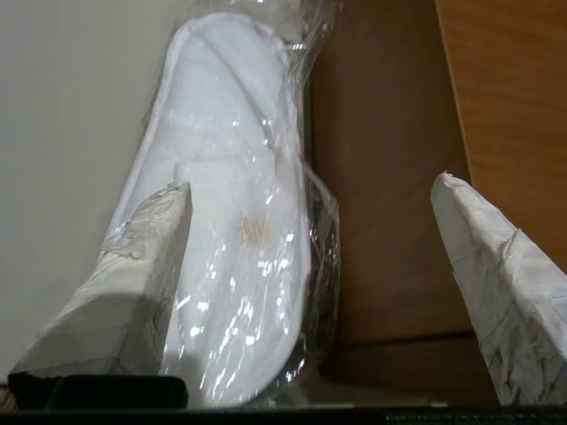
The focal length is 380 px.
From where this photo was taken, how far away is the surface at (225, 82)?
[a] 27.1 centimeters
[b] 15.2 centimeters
[a] 27.1 centimeters

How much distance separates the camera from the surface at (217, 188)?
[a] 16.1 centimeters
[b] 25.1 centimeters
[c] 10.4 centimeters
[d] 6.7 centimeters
[b] 25.1 centimeters

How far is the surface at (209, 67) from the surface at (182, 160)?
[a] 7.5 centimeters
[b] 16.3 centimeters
[a] 7.5 centimeters

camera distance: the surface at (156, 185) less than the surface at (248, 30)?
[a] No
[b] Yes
[b] Yes

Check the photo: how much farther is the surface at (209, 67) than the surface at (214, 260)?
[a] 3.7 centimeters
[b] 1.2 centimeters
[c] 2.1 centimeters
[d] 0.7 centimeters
[a] 3.7 centimeters

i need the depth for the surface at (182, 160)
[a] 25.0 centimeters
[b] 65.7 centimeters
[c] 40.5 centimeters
[a] 25.0 centimeters

